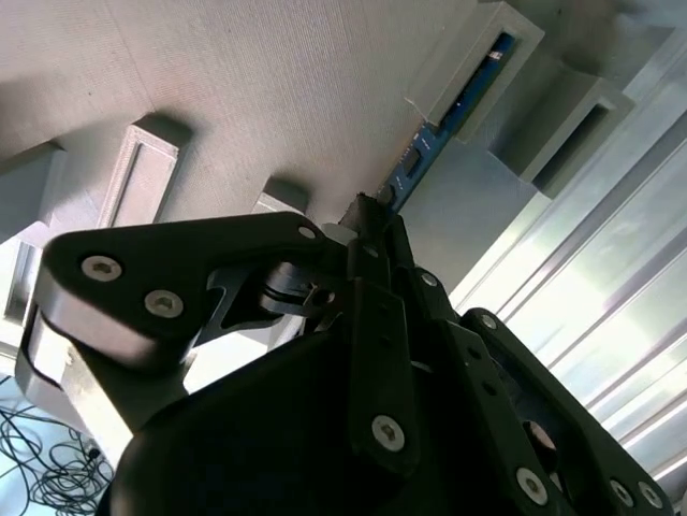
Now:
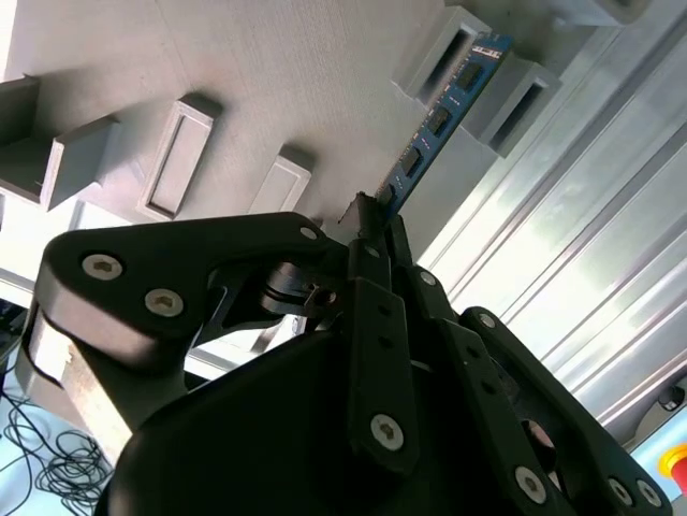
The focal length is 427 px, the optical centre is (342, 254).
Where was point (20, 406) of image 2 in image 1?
[12, 419]
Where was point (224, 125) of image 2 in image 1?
[195, 153]
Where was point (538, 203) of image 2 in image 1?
[582, 244]
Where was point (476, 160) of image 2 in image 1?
[509, 195]
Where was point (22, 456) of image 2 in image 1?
[14, 467]
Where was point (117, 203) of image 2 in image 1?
hidden
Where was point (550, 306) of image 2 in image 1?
[589, 360]
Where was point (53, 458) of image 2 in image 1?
[46, 471]
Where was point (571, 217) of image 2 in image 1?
[621, 261]
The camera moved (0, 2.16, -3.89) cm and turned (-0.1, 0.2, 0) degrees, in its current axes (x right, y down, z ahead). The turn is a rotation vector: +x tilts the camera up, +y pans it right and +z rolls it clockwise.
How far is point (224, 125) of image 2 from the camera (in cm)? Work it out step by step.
Same point in image 1: (195, 153)
Lens distortion: small
With the camera's turn undone = (195, 153) rotated by (0.1, -0.2, 0) degrees = (193, 152)
Shift in x = 193 - 224 = -31 px
Pixels from centre = 193 - 342 = -149 px
Depth = (focal length * move right - pixels from centre * move ahead) / shift = (427 * 0 - (-149) * (-3.89)) / (-31) = (0 - 579.61) / (-31) = -579.61 / (-31) = 18.7 cm
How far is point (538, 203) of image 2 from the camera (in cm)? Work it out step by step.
Same point in image 1: (582, 244)
Lens distortion: small
With the camera's turn undone = (582, 244) rotated by (0.1, -0.2, 0) degrees = (580, 243)
Shift in x = 580 - 538 = 42 px
Pixels from centre = 580 - 342 = 238 px
Depth = (focal length * move right - pixels from centre * move ahead) / shift = (427 * 0 - 238 * (-3.89)) / 42 = (0 - (-925.82)) / 42 = 925.82 / 42 = 22.0 cm
